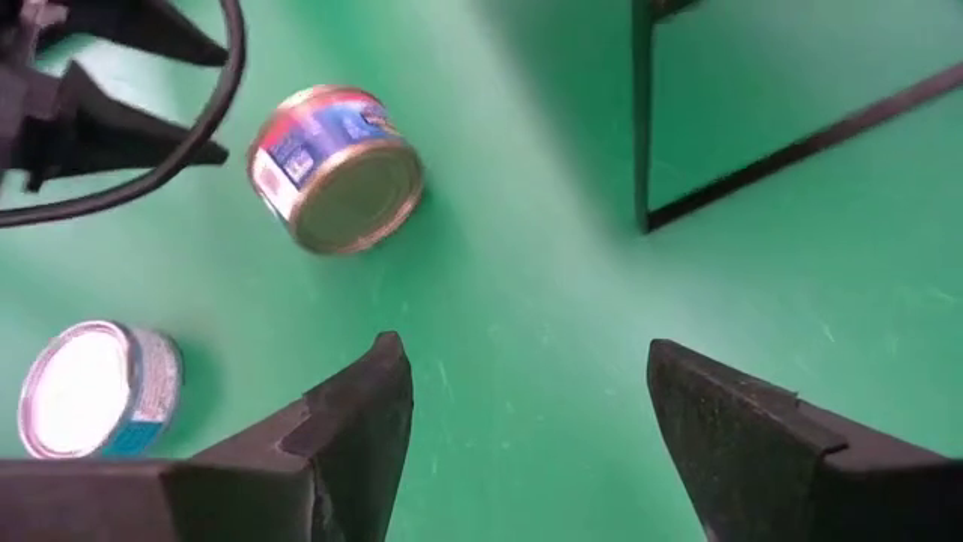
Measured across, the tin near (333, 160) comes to 7.4 cm.
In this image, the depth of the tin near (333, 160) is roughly 23.1 cm.
